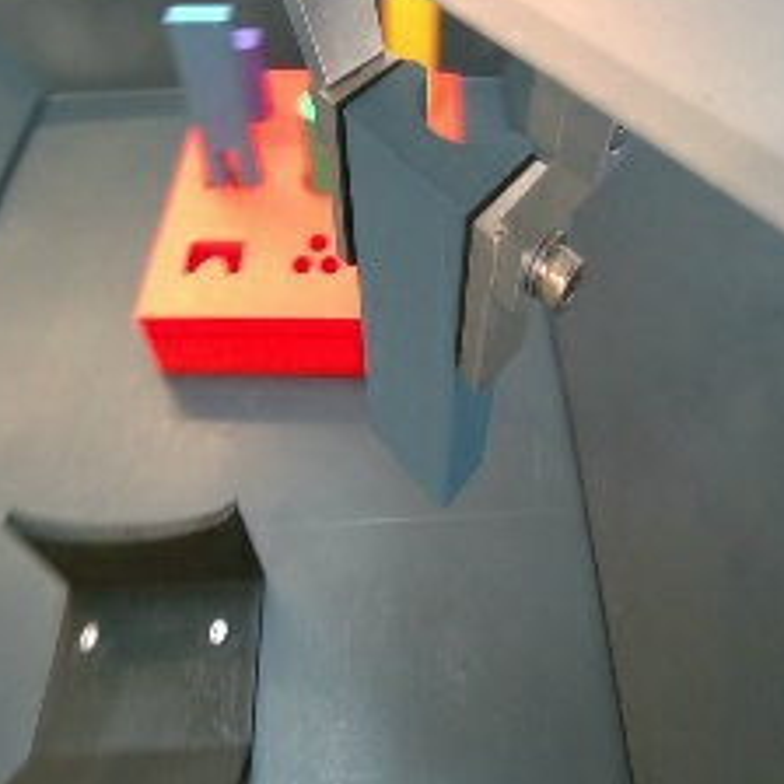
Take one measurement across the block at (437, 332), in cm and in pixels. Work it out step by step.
Real size ≈ 9.5 cm
Endpoints: (437, 138), (437, 498)
Size in pixels = 498 − 138 = 360 px
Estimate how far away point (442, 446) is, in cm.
16.6
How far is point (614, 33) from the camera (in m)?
0.071
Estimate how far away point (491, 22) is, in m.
0.084
